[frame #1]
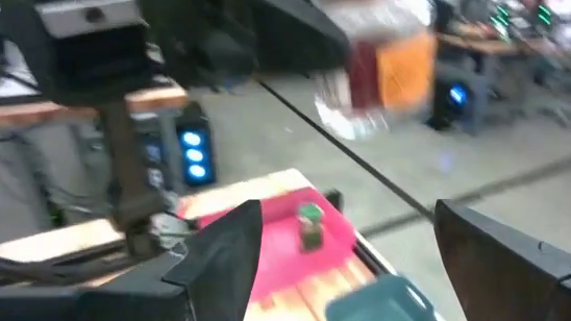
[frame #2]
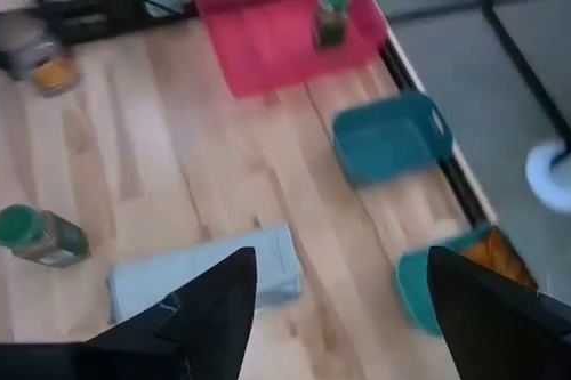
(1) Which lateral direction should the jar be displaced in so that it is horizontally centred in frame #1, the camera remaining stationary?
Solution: left
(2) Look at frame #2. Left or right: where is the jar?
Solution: left
